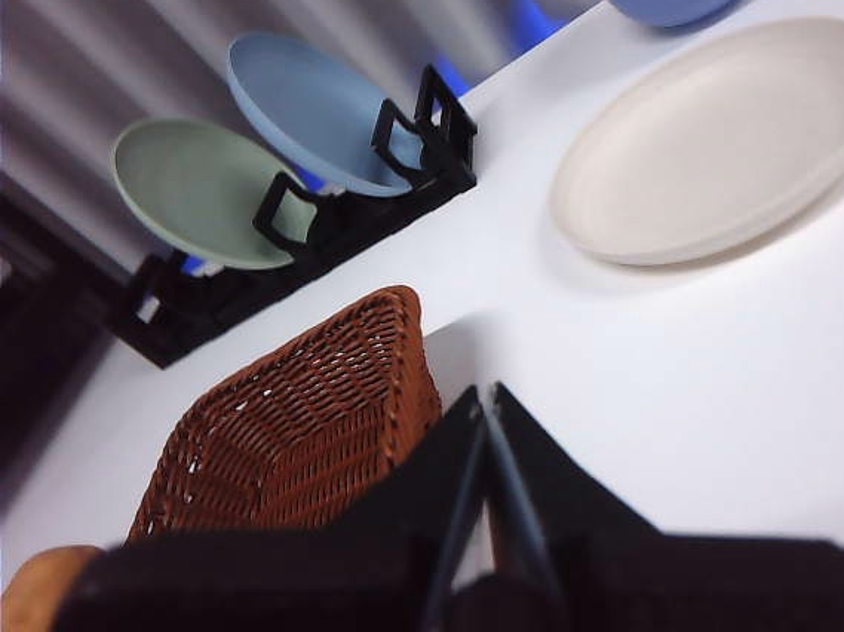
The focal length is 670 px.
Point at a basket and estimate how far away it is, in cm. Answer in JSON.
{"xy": [297, 441], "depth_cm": 44.1}
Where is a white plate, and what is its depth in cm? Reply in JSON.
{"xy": [727, 135], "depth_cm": 41.1}
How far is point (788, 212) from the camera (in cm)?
32.2
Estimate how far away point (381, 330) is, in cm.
40.1
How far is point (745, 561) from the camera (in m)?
0.056
